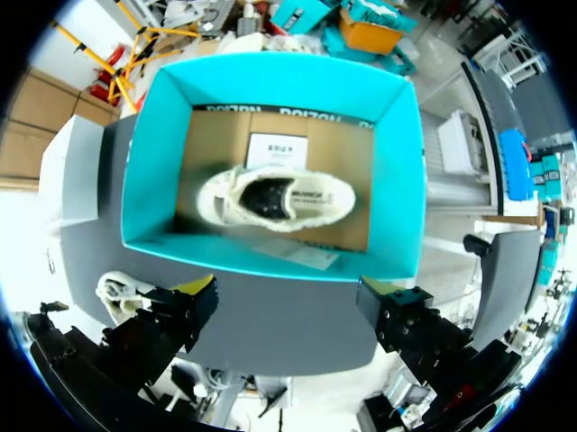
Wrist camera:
Estimate the camera's range to the white paper label @ x=269, y=148. Answer in m.
Answer:
0.340 m.
To pick up the shoe @ x=277, y=198, how wide is it across (m)?
Answer:
0.089 m.
What is the depth value of the shoe @ x=277, y=198 (m)?
Answer:
0.260 m.
